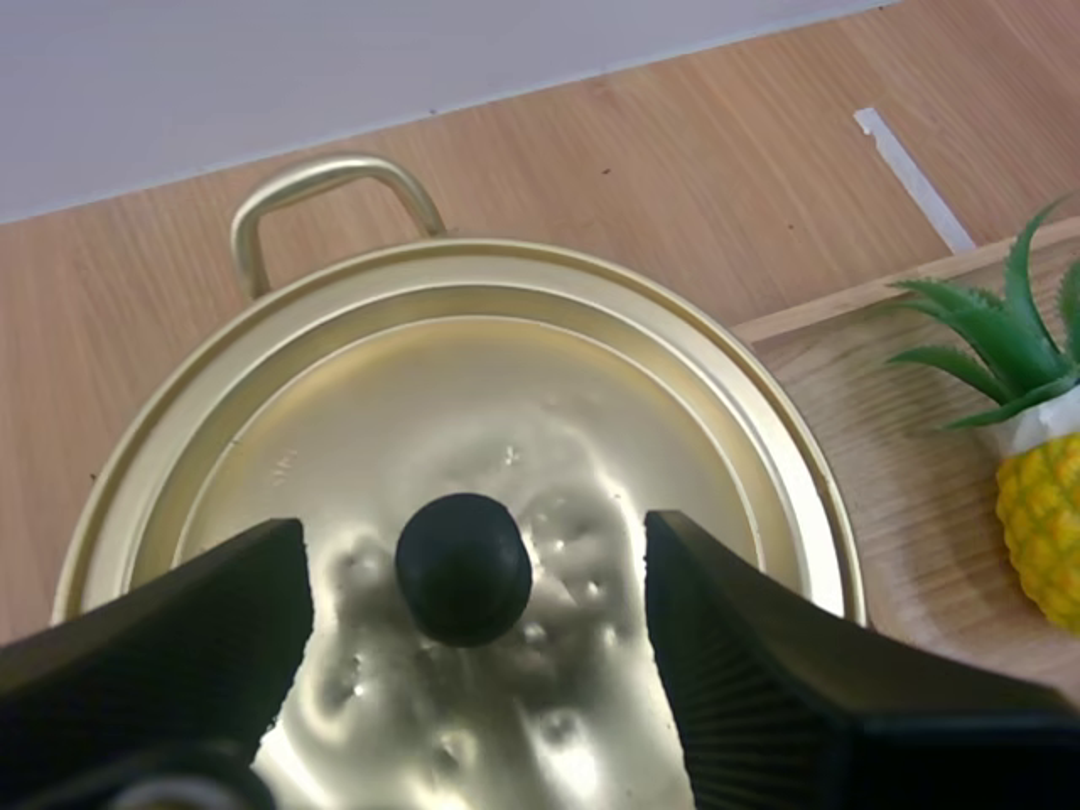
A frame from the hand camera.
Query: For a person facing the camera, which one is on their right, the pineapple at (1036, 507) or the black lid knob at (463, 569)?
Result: The black lid knob
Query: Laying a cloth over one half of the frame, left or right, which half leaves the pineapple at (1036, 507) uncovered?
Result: Left
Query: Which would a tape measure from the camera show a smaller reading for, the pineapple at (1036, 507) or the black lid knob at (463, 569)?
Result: The black lid knob
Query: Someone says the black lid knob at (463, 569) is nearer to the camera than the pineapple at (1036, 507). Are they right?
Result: Yes
